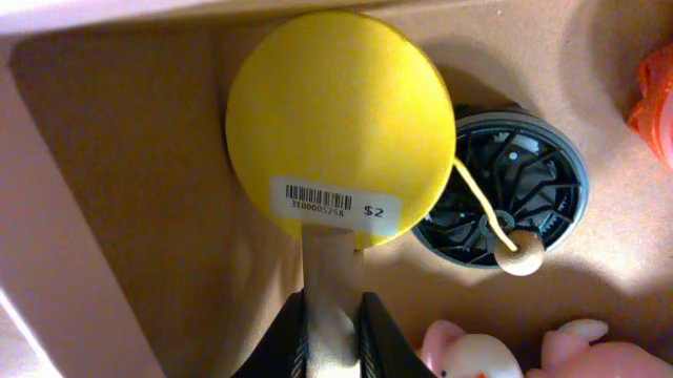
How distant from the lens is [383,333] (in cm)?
6.8

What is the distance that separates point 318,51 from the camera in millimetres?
61

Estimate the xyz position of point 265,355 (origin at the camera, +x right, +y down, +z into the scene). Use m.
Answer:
(-0.013, 0.030, 0.061)

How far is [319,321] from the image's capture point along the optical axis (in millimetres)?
82

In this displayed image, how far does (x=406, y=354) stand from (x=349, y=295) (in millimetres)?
23

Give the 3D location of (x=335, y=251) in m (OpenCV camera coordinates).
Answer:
(0.000, 0.014, 0.077)

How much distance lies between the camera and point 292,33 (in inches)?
2.40

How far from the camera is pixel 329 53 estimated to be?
60mm

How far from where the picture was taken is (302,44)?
0.061m

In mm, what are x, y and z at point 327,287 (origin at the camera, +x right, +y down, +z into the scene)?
(-2, 23, 80)

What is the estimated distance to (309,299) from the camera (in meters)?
0.082

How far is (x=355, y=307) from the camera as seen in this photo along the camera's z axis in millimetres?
84

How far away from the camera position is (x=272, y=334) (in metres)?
0.068
